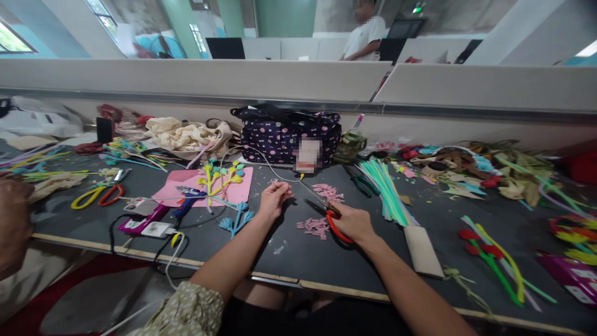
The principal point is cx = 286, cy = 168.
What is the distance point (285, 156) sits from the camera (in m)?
0.53

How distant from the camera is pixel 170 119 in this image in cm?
59.2

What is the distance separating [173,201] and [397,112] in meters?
0.87

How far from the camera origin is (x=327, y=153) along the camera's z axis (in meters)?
0.55

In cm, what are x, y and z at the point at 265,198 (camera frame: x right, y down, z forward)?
(-5.7, 10.6, 39.2)

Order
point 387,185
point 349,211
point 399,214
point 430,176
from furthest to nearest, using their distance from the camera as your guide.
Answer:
point 430,176
point 387,185
point 399,214
point 349,211

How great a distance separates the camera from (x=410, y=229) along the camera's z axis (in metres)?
0.37

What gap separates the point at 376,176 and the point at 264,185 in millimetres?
396

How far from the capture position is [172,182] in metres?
0.52

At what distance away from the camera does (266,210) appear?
0.36 m

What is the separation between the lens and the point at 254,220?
0.34 m

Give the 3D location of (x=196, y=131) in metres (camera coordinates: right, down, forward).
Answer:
(-0.363, -0.192, 0.594)

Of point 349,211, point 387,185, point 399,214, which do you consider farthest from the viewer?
point 387,185

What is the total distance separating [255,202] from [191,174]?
0.29 m

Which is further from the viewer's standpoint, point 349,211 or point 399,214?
point 399,214

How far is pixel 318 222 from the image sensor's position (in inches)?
15.74

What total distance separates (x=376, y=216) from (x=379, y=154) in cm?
33.5

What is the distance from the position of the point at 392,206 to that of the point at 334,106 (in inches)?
18.70

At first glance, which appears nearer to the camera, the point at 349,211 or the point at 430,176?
the point at 349,211

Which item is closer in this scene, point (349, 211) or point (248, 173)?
point (349, 211)

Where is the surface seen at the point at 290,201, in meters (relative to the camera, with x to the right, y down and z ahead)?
(0.012, 0.137, 0.460)

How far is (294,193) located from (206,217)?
277 mm

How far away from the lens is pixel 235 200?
46.9cm
